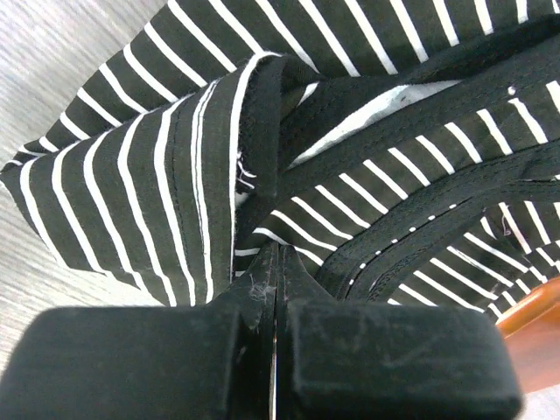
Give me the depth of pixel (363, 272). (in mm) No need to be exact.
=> I'd estimate 149 millimeters.
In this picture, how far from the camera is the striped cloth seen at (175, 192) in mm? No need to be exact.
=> Depth: 114 millimeters.
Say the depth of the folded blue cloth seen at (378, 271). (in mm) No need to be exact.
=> There isn't a folded blue cloth in this view.
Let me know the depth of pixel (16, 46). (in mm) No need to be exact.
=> It's roughly 96 millimeters from the lens.
